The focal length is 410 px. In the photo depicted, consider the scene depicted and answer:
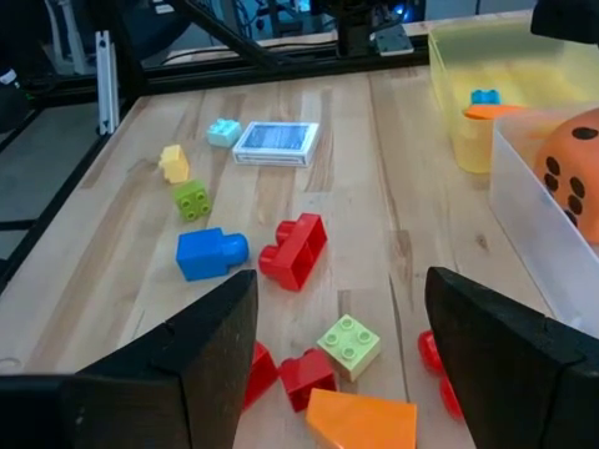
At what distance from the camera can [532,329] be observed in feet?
0.225

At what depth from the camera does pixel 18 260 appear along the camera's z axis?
0.419m

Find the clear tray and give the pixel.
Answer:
(564, 231)

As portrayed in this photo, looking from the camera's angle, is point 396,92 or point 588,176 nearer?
point 588,176

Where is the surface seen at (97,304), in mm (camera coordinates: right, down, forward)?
(-178, 71, 362)

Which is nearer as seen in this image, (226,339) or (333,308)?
(226,339)

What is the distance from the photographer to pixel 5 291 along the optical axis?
0.390 meters

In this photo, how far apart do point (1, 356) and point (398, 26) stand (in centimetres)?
66.2

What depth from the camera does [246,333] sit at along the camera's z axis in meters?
0.091

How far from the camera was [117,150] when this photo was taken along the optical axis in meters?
0.558

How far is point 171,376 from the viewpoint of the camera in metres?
0.057

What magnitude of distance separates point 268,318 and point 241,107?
0.370 meters

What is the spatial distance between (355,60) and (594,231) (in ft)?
1.418

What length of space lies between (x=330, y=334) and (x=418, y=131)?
0.997ft

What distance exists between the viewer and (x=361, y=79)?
2.006ft

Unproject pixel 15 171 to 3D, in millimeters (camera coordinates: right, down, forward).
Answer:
(-1775, -331, 2566)

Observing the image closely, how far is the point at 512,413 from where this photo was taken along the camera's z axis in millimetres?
69

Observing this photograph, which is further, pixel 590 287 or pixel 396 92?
pixel 396 92
